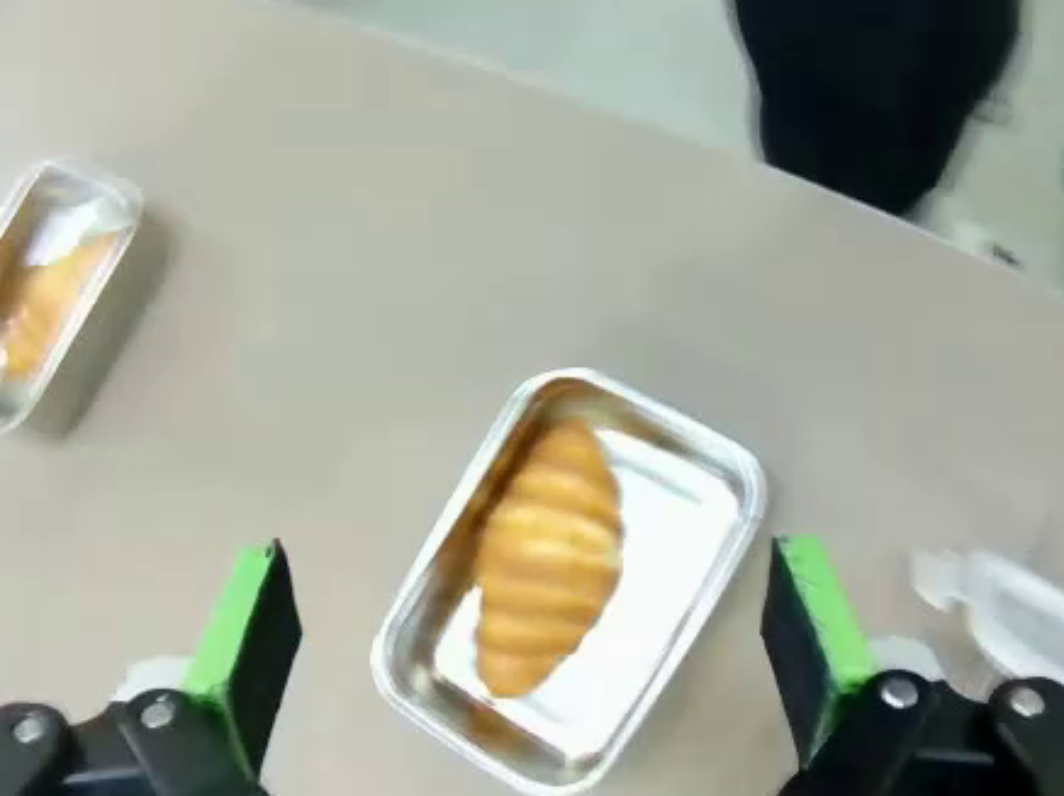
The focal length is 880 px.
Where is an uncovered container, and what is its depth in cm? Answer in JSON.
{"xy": [64, 203], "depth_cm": 60.9}
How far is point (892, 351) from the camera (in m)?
0.43
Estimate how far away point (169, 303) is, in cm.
57.4
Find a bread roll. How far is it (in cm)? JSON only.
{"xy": [546, 570], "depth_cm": 39.7}
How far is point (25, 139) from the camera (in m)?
0.68
